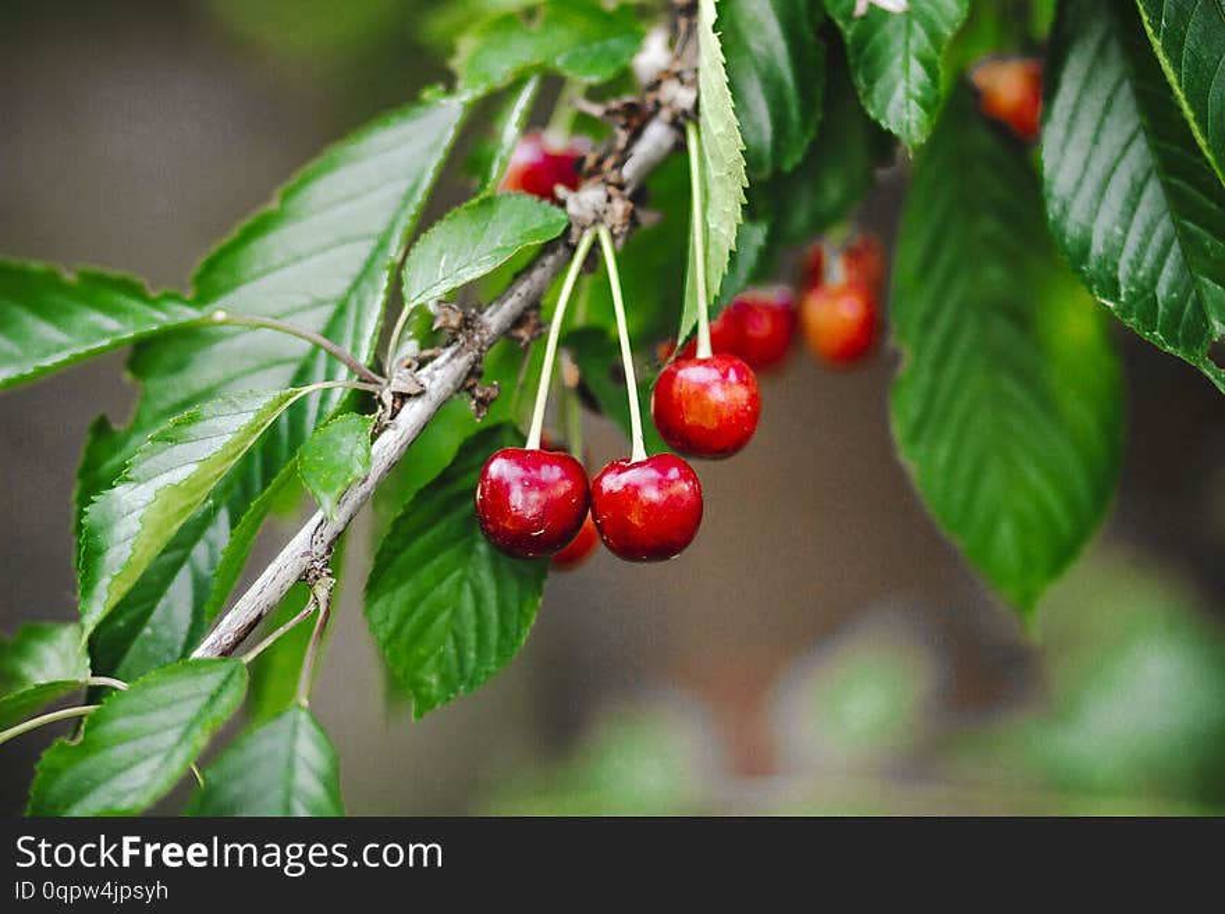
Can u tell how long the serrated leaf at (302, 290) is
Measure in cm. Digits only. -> 12.3
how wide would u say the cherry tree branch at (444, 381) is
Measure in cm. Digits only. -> 0.7
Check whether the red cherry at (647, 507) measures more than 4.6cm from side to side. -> nope
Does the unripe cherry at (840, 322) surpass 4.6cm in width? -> nope
